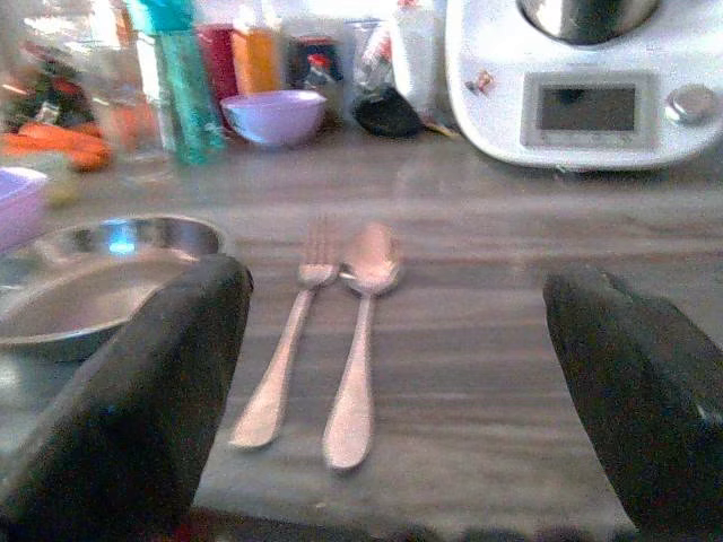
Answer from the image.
Between the spot at (589, 428) and the fork seen at (289, 344), the more distant from the lens is the fork seen at (289, 344).
In this photo, of the spot at (173, 477) and the spot at (220, 110), the more distant one is the spot at (220, 110).
Depth-wise, of the spot at (476, 92) and the spot at (487, 408), the nearer is the spot at (487, 408).
Between the spot at (430, 88) and the spot at (343, 260), the one more in the foreground is the spot at (343, 260).
